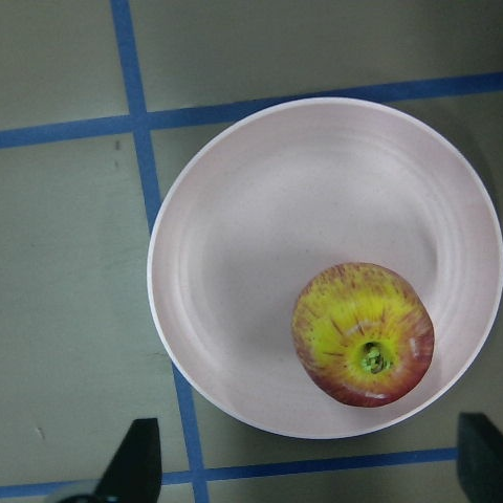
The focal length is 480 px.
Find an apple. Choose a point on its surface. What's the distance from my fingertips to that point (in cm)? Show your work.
Where the fingertips would meet: at (304, 427), depth ≈ 16.0 cm
Apple: at (363, 330), depth ≈ 22.9 cm
Forward = object depth − fingertip depth = 22.9 − 16.0 = 6.9 cm
Right of the fingertips ≈ 3.3 cm
Down from the fingertips ≈ -2.1 cm
Distance = √(forward² + right² + down²) = √(6.9² + 3.3² + (-2.1)²) = 7.9 cm
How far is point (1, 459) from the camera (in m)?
0.336
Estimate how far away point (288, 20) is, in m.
0.262
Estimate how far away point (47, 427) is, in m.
0.329
